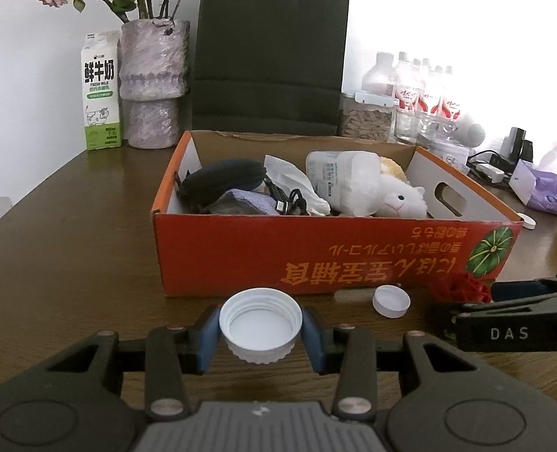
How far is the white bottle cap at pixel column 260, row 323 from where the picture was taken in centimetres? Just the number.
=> 14.5
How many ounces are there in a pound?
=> There are 16 ounces in a pound.
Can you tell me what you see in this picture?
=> I see an open red box full of assorted items on a dark wooden table, with a round white ribbed cap at my gripper and a milk carton, a vase and clear bottles in the background.
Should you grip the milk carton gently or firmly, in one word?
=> Gently
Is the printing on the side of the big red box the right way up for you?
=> No, the printing on the red box is upside down.
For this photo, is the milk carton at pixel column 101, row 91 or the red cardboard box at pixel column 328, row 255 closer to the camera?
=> red cardboard box
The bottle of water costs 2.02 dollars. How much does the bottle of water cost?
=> 2.02 dollars
